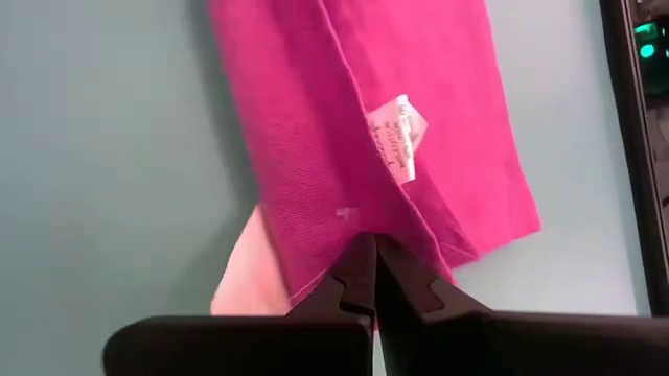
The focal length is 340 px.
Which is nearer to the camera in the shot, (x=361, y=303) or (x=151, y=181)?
(x=361, y=303)

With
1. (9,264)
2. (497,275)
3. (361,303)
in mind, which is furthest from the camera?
(497,275)

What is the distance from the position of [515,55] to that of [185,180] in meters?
0.235

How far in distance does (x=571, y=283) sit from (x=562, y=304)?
0.063 feet

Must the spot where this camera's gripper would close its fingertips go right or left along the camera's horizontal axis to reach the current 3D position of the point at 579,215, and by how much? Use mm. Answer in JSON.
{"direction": "right", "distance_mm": 178}

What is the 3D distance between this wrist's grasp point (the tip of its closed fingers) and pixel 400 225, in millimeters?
17

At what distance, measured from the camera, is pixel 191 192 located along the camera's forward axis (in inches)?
4.79

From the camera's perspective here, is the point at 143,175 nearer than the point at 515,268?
Yes

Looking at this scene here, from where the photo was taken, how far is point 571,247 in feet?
0.826

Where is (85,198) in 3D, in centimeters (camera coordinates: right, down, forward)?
(-7.9, 0.3, 10.5)

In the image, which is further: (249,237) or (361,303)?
(249,237)

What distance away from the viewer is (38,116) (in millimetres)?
102

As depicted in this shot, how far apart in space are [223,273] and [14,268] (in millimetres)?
58

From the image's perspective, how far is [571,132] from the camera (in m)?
0.270

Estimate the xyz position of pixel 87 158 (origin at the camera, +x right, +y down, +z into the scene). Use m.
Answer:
(-0.080, -0.010, 0.107)

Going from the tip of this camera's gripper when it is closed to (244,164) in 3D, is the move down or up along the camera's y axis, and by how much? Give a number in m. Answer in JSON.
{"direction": "up", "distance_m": 0.028}

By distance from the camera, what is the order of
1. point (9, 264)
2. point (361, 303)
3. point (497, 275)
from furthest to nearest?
point (497, 275) > point (9, 264) > point (361, 303)

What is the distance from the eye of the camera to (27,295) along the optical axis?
9.6 centimetres

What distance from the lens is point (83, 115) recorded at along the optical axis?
0.107 metres

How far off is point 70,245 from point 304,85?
0.092 metres

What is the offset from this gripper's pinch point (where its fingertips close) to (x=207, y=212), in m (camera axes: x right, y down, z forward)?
(-0.058, -0.010, 0.014)

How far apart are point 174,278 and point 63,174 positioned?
0.153 feet

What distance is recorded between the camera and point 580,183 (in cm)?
26.9

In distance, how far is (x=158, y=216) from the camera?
11.5 centimetres

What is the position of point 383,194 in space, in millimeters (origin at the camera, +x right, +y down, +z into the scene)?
(16, 2, 121)

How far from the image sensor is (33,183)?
9.9 centimetres
